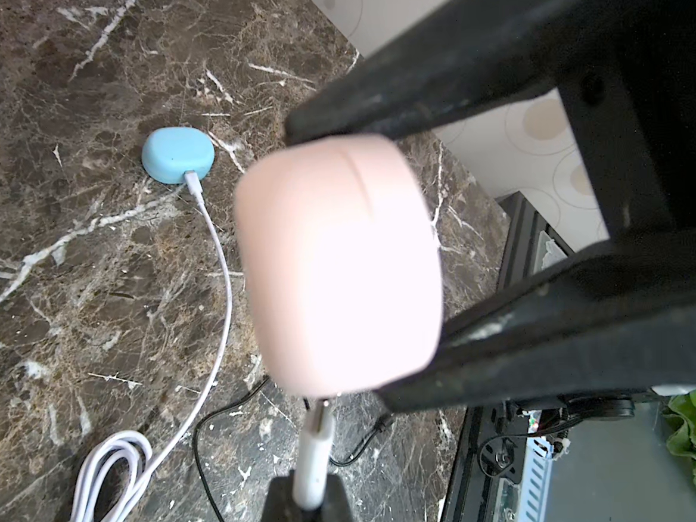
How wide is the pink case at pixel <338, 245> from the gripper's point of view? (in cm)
about 2.8cm

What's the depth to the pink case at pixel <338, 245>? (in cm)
about 5.5cm

